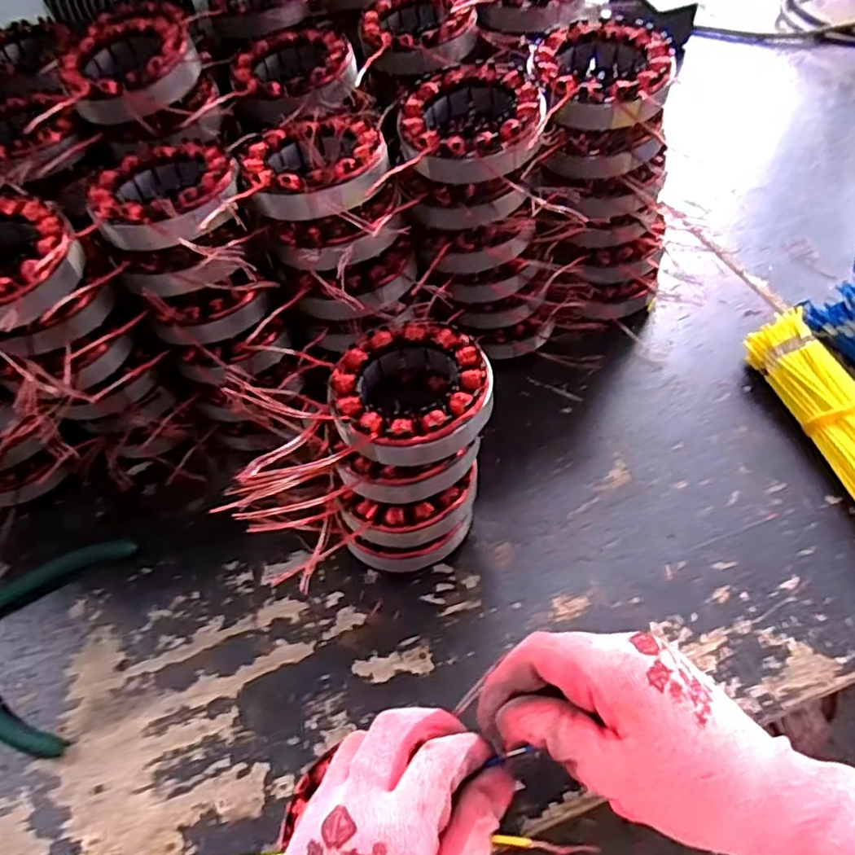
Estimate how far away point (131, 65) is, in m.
0.390
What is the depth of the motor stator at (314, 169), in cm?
37.1
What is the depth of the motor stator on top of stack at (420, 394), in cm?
33.6
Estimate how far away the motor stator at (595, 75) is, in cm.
38.9
